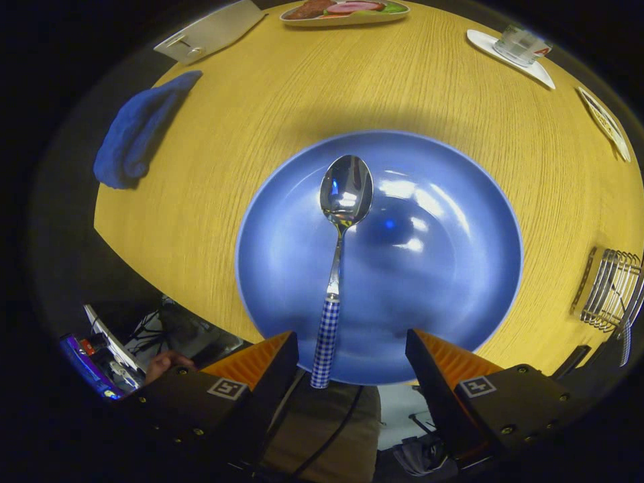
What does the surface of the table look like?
It is yellowish with a wood-grain pattern.
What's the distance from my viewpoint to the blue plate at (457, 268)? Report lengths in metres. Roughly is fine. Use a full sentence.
The distance from the camera to the blue plate at (457, 268) is 0.13 m.
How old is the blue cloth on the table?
The photo can't show how old the blue cloth is.
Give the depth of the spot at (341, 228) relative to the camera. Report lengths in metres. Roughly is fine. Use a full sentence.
From the lens, the spot at (341, 228) is about 0.15 m away.
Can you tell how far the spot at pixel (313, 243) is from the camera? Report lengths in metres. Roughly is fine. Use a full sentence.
Seen from the camera, the spot at pixel (313, 243) lies at a depth of 0.15 m.
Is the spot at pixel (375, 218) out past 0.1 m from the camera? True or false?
true
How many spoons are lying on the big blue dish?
There is one spoon on the big blue dish.
